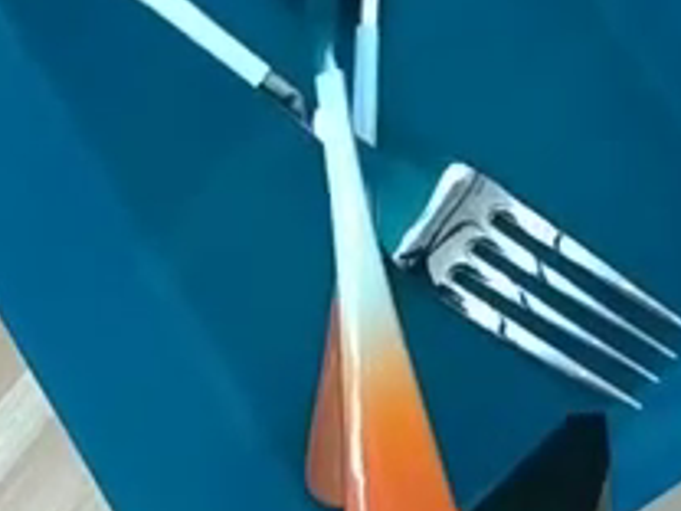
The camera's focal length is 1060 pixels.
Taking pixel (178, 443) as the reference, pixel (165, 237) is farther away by 0.035 m.
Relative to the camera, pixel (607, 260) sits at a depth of 0.214 m.
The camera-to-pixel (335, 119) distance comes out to 0.190 m.
